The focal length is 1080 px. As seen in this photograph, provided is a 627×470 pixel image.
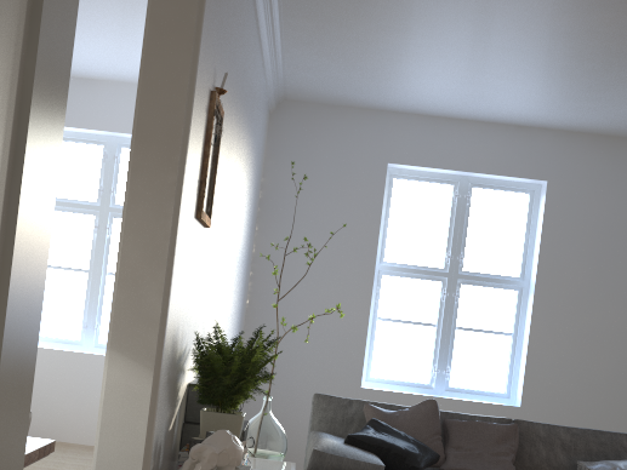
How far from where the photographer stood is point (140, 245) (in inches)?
130

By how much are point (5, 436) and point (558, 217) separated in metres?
7.47

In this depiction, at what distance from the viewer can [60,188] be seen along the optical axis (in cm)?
845

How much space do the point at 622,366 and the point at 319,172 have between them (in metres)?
2.70

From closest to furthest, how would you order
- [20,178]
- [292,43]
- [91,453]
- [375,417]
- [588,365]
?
[20,178] → [375,417] → [292,43] → [91,453] → [588,365]

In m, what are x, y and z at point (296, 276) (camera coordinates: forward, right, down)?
(8.16, -0.13, 0.32)

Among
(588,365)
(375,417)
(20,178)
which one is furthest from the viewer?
(588,365)

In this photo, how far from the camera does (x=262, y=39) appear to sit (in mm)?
6185

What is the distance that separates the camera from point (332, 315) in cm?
814

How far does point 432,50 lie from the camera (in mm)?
6414

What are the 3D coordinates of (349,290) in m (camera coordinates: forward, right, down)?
(8.16, 0.27, 0.42)

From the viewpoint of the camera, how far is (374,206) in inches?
323

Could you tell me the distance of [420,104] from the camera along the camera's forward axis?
7.91 m

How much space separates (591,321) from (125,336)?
5577mm

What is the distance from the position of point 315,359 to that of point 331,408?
7.55 ft

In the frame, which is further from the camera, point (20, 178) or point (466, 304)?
point (466, 304)

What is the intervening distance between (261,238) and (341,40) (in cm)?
218

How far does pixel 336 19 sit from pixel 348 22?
0.23ft

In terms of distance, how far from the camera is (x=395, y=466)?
514cm

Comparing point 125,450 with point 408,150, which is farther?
point 408,150

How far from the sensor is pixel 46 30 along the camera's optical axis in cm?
107

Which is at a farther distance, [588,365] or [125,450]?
[588,365]

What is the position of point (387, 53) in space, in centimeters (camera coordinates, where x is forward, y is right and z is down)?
(660, 44, -108)
